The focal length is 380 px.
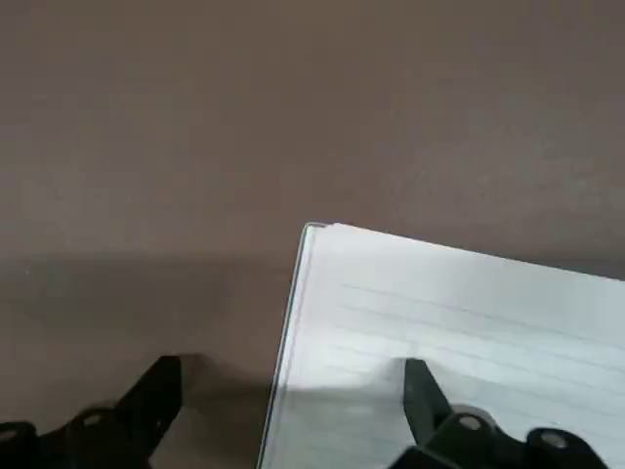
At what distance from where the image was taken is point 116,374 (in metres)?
0.152

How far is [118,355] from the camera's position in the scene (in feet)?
0.500

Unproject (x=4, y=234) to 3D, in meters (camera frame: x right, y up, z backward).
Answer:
(-0.127, 0.002, -0.154)

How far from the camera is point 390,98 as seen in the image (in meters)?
0.149

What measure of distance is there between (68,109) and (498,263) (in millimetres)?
181

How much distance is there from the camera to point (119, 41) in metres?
0.153

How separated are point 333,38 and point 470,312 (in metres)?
0.119

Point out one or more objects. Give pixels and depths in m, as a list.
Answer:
- bare table (195, 148): 0.152 m

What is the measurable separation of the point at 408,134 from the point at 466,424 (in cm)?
10.3

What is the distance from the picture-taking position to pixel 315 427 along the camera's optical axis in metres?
0.146

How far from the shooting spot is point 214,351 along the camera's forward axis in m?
0.151

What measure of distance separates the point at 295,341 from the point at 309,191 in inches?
2.33

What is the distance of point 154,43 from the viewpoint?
15.3 cm

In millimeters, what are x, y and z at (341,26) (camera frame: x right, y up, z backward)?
(11, 85, -150)

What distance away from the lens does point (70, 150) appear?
0.505 feet
